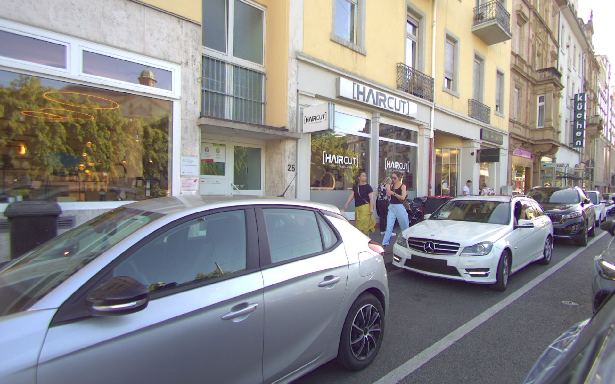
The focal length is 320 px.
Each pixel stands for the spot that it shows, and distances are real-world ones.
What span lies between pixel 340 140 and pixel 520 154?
11508 mm

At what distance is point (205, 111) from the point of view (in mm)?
7187

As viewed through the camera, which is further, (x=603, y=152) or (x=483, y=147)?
(x=603, y=152)

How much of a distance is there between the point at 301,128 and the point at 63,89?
4849 mm

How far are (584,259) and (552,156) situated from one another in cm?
2210

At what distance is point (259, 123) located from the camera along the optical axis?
8.40 meters

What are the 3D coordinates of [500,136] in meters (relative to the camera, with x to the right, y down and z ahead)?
(10.38, -2.62, 16.77)

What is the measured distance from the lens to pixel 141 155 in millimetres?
8428

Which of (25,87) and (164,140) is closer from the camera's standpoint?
(164,140)

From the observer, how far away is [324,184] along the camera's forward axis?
14.3m

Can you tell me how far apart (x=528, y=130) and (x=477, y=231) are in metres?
19.7

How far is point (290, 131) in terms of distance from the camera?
7.52m

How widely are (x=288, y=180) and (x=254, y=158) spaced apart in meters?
1.52

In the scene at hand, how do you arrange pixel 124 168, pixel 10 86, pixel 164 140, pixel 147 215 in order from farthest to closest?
1. pixel 124 168
2. pixel 10 86
3. pixel 164 140
4. pixel 147 215

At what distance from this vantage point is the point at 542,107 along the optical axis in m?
22.5

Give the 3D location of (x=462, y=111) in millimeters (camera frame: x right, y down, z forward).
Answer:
(6830, -3182, 13656)

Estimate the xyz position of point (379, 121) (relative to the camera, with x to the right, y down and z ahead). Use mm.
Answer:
(2423, -2040, 10085)

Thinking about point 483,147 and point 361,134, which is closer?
point 361,134

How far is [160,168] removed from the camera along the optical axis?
7186mm

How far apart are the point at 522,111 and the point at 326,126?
1825 cm

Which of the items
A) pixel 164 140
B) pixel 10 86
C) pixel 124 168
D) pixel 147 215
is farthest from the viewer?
pixel 124 168

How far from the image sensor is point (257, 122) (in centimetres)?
812

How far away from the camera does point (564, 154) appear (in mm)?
27390
